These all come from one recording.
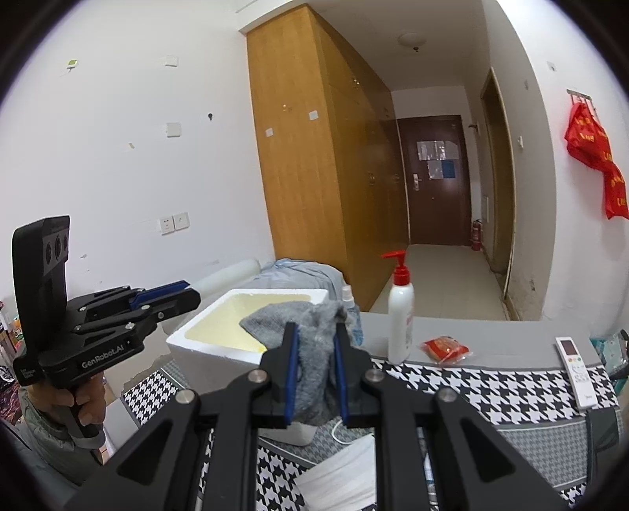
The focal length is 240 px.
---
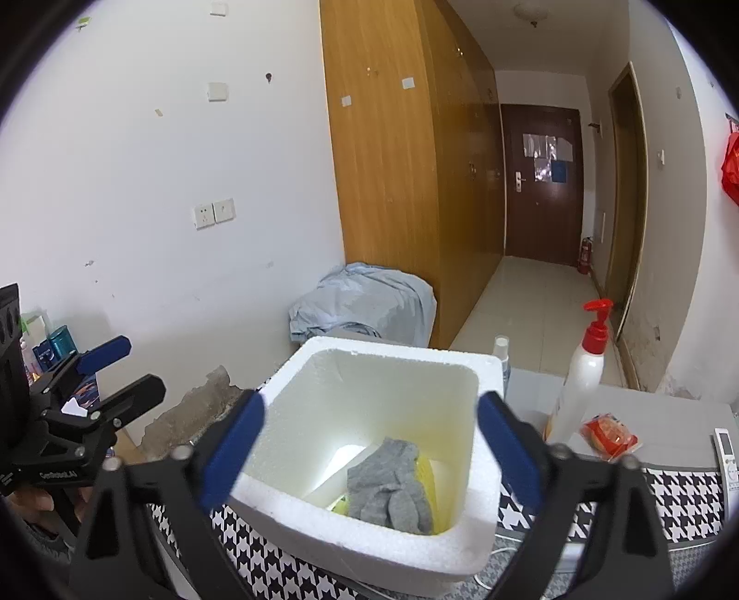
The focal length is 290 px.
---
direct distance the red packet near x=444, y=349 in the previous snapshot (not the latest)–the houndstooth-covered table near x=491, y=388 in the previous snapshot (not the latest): 11.8 centimeters
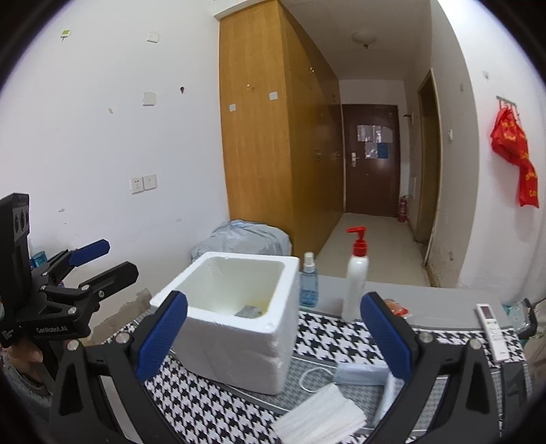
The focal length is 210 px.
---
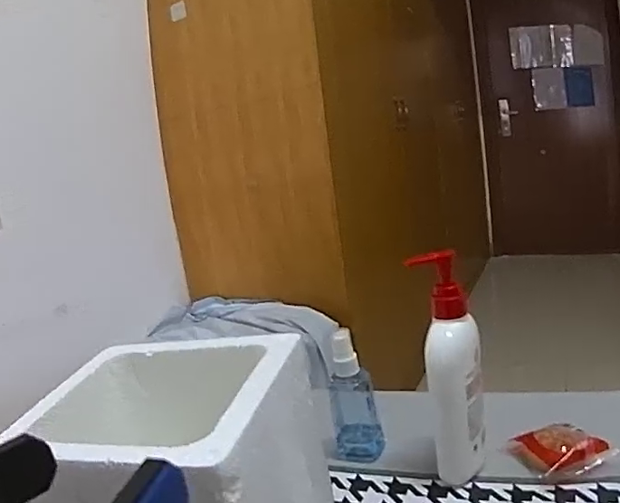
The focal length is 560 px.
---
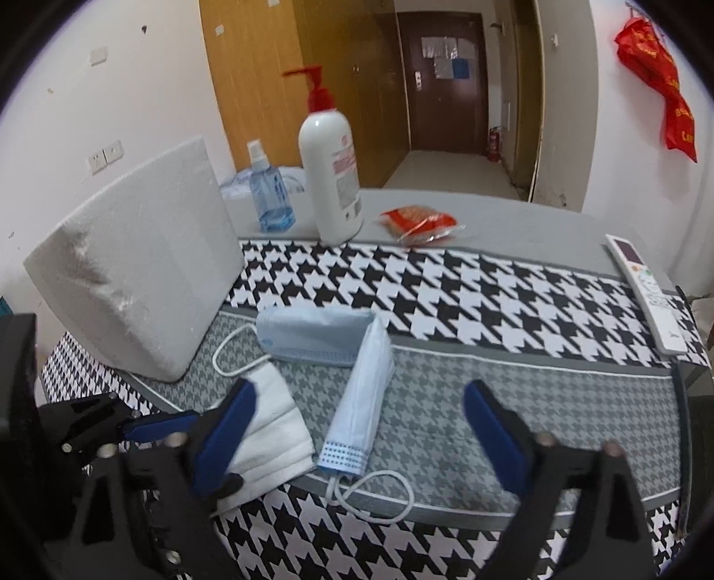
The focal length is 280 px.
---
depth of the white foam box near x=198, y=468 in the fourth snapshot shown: 25.3 centimeters
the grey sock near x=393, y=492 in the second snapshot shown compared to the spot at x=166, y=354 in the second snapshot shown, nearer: the grey sock near x=393, y=492 in the second snapshot shown
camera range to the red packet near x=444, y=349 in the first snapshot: 36.4 centimeters
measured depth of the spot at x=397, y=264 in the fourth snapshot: 201.8 centimeters
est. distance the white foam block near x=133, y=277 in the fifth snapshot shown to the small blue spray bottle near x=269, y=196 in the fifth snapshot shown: 21.9 centimeters
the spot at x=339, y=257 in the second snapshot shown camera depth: 162.0 centimeters
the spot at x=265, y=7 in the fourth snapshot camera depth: 149.2 centimeters
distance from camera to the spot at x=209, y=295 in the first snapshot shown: 19.4 centimeters
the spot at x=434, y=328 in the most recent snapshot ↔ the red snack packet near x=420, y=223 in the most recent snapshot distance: 12.2 centimeters
